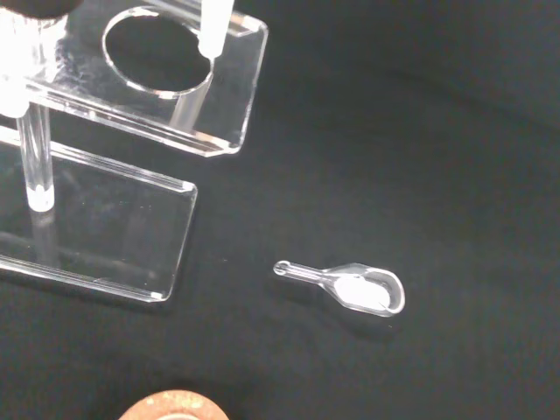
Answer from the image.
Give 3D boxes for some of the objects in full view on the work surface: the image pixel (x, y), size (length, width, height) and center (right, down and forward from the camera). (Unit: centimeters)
- clear plastic scoop: [358, 287]; [10.4, 3.2, 2.1]; [4.8, 5.8, 41.7] cm

